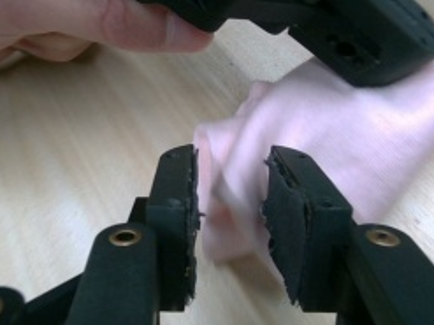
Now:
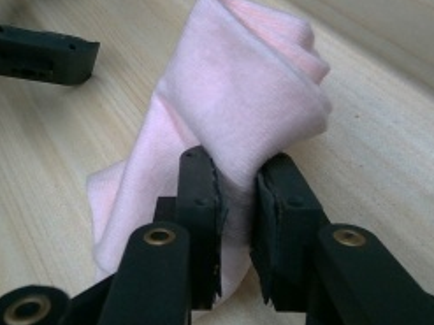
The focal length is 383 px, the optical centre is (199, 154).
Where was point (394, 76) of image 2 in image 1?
out of view
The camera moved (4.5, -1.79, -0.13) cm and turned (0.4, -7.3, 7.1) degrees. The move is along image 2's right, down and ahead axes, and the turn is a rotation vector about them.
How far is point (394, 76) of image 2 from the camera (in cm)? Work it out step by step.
In image 1: out of view, so can't triangulate
Depth ≈ 13.0 cm
